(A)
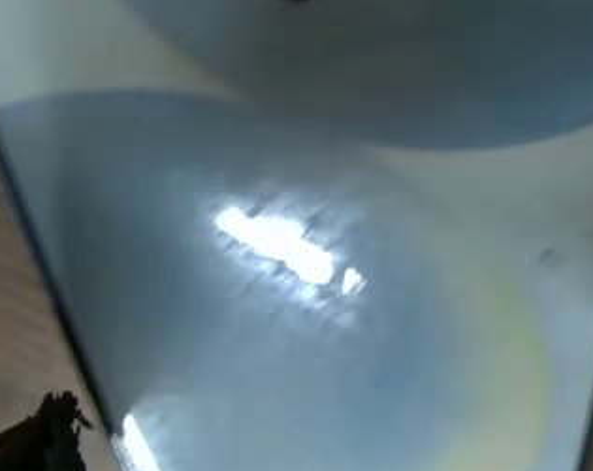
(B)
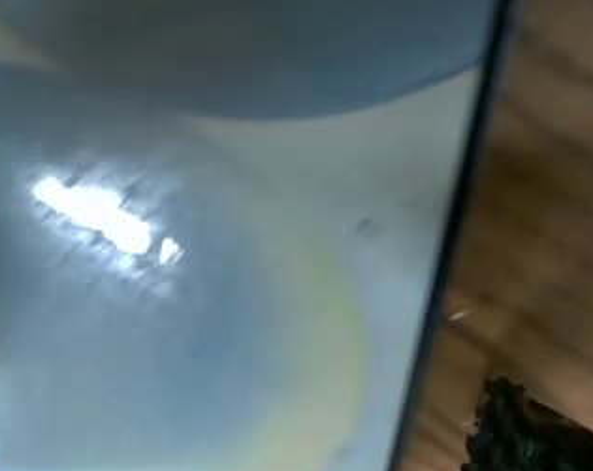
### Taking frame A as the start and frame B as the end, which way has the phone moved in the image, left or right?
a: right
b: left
b

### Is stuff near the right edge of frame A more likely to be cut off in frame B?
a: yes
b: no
b

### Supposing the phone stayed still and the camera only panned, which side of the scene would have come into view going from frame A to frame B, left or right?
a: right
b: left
a

